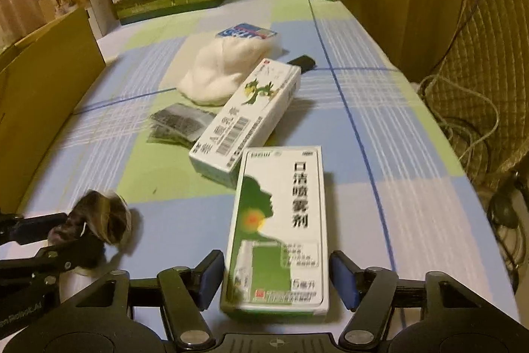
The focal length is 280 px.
<question>Does the cardboard box at (x=276, y=263) stay within the width that fits between gripper fingers opened to 2cm? Format: JSON</question>
<answer>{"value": false}</answer>
<question>To reach the white cloth at (x=224, y=63), which is stationary, would the cardboard box at (x=276, y=263) move closer to the camera or farther from the camera? Format: JSON</question>
<answer>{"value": "farther"}</answer>
<question>Down or up: in the picture, where is the cardboard box at (x=276, y=263) compared with the white cloth at (x=224, y=63)? Format: JSON</question>
<answer>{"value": "down"}</answer>
